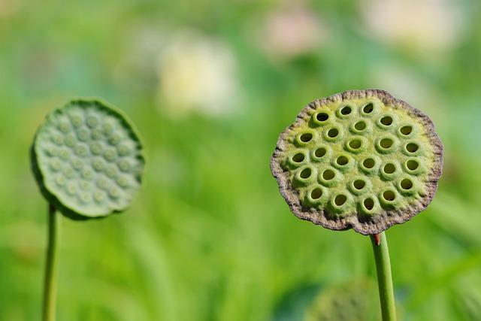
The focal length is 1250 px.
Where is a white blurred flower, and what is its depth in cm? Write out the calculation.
Pixel: (196, 76)
Edge pixels: (172, 38), (222, 114)
Apparent size = sqrt((222 - 172)^2 + (114 - 38)^2) = 91 px
True size: about 14.5 cm
Distance = focal length * true size / apparent size = 1250 * 14.5 / 91 = 199.2 cm
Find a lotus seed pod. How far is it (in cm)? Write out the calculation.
Pixel: (358, 162)
Edge pixels: (270, 168), (442, 155)
Apparent size = sqrt((442 - 270)^2 + (168 - 155)^2) = 172 px
True size: about 11.4 cm
Distance = focal length * true size / apparent size = 1250 * 11.4 / 172 = 82.8 cm
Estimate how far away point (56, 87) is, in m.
2.430
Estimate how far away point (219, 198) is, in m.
1.686
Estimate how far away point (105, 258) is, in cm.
146.2
